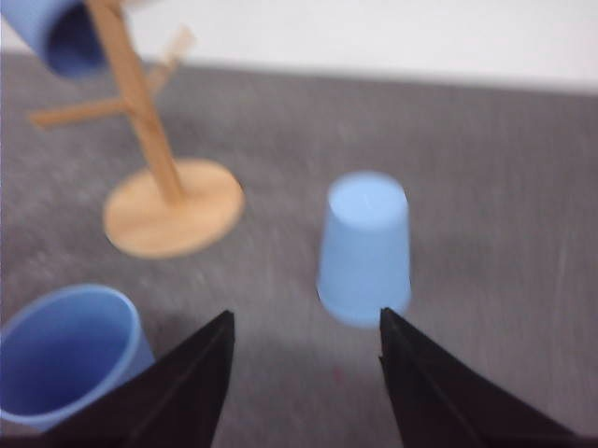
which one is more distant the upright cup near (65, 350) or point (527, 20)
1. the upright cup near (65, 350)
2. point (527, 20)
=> 2
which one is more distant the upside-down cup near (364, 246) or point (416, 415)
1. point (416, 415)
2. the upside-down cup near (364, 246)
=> 2
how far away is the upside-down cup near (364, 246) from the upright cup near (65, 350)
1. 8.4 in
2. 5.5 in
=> 1
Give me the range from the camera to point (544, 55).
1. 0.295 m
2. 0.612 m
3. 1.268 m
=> 2
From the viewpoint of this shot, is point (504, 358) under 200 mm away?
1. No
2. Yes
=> 1
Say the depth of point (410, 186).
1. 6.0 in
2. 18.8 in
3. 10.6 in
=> 2
